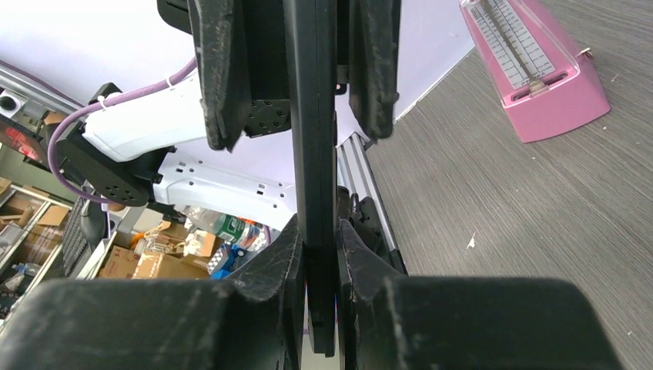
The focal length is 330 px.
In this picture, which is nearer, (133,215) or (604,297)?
(604,297)

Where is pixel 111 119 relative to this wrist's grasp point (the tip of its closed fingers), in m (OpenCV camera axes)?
(-0.216, -0.084, 0.184)

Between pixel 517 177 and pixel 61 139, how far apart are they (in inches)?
20.11

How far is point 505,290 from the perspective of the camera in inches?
1.32

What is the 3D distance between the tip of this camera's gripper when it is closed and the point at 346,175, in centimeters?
56.4

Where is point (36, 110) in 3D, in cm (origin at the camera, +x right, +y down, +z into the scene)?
(-54.0, -14.0, 61.0)

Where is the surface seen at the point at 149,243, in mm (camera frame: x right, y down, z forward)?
(-1748, 562, 3238)

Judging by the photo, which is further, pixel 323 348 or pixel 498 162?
pixel 498 162

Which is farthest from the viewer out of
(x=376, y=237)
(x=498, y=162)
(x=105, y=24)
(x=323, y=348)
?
(x=105, y=24)

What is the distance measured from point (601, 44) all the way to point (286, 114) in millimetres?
409

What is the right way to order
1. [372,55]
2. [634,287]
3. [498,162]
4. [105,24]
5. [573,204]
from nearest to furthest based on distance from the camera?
[372,55]
[634,287]
[573,204]
[498,162]
[105,24]

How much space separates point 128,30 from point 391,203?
0.548 m

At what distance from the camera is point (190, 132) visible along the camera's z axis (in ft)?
1.088

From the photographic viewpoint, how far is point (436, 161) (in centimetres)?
52.8

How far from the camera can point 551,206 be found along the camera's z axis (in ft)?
1.184

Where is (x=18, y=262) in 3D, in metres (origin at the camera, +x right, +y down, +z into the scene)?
(-3.091, 0.756, 3.286)

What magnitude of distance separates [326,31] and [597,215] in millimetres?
363

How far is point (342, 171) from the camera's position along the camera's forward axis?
729 mm

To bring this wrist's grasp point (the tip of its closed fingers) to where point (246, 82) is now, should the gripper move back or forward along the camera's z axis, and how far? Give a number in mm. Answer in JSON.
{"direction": "back", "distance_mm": 41}

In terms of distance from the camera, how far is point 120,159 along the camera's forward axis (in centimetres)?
37.0

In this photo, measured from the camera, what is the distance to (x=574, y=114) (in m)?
0.367

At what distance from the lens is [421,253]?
465 mm

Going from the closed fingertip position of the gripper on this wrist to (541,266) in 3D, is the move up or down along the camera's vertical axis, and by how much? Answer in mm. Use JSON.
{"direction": "down", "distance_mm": 66}

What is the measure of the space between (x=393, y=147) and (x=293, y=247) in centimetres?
55.4

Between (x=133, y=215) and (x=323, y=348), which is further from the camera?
(x=133, y=215)

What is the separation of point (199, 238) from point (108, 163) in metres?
2.834

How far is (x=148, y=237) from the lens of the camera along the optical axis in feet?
10.967
